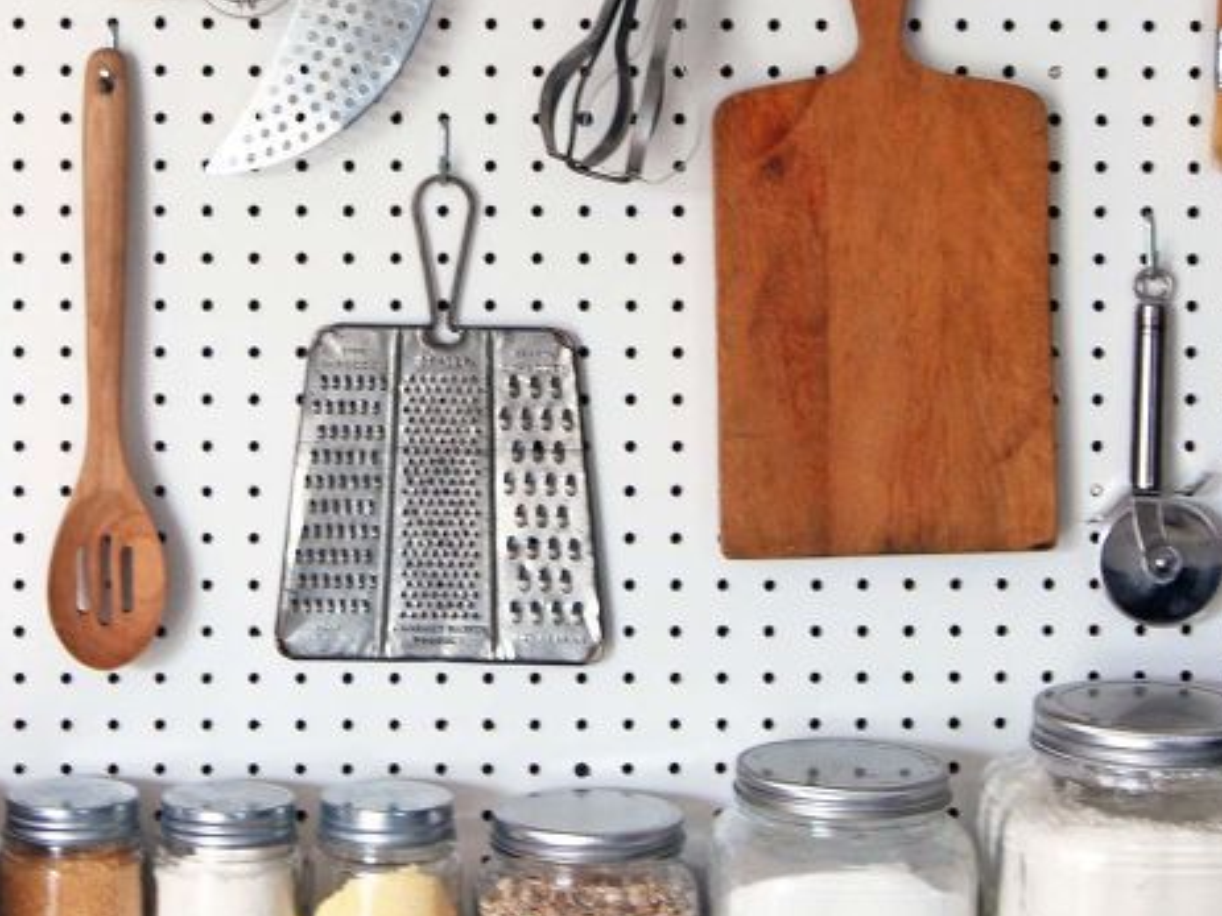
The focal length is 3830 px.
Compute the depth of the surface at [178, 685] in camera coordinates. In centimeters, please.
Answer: 207.0 centimeters.
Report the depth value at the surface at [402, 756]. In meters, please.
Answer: 2.066 meters.
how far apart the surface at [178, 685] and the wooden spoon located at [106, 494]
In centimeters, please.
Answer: 11.3 centimeters.
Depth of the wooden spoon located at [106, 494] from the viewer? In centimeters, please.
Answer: 205.0 centimeters.
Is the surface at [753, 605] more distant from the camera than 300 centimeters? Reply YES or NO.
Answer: NO.
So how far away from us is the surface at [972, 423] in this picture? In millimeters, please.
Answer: 2044 millimeters.
